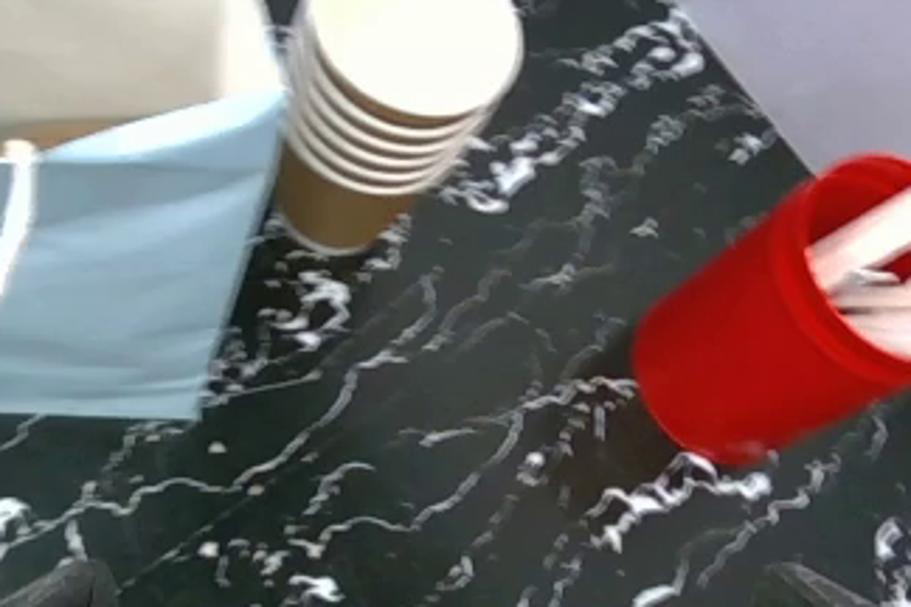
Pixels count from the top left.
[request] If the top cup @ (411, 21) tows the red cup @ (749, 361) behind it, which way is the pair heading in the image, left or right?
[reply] left
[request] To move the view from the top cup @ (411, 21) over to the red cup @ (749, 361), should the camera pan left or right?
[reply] right
